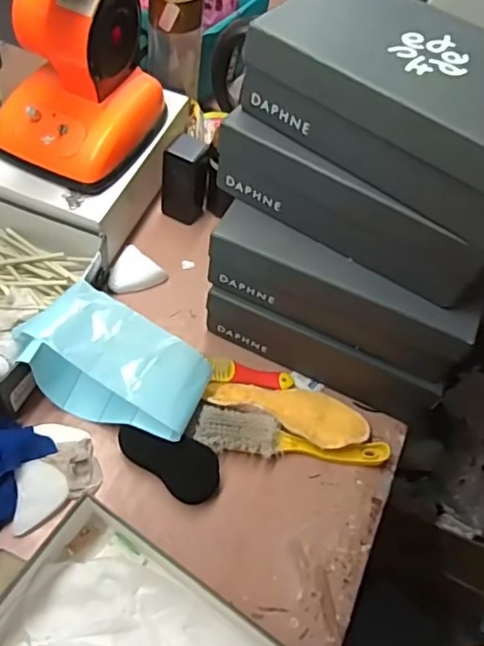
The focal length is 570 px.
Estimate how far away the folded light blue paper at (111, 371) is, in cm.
69.6
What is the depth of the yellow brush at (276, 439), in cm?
68.8
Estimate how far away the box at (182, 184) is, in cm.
84.9
